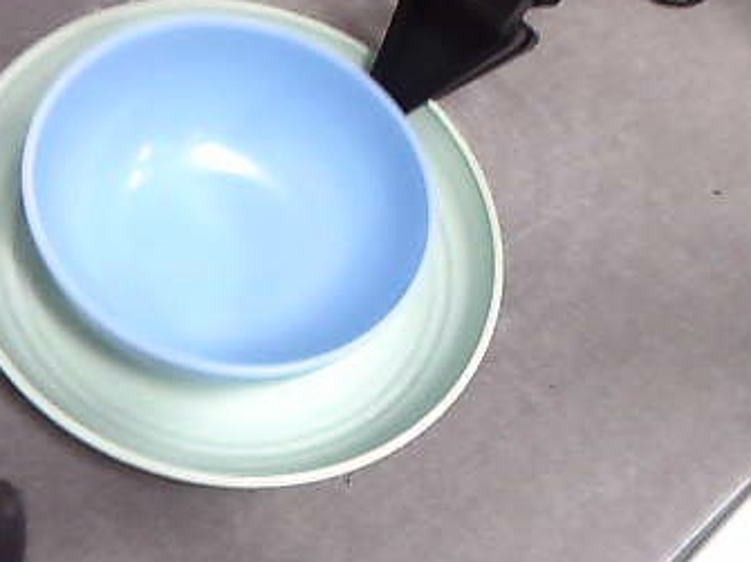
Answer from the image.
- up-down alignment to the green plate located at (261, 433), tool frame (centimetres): down: 12.1
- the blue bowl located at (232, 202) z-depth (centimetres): 42.4
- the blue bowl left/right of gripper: left
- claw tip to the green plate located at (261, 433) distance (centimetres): 26.1
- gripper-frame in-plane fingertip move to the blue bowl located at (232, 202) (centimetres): left: 7.3 / down: 5.5
